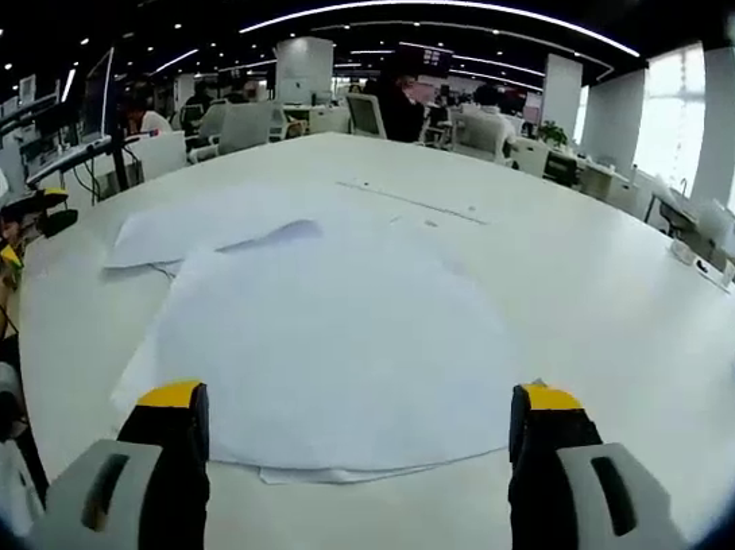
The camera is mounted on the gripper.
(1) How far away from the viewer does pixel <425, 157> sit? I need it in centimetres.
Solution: About 77.5 cm
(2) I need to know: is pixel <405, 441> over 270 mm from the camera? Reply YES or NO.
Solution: NO
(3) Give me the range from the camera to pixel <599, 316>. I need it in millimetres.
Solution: About 242 mm
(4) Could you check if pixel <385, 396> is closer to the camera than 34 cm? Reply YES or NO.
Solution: YES
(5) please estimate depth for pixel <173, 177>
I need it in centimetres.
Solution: About 53.9 cm
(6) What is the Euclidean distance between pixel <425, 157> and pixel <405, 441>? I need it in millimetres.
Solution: About 785 mm
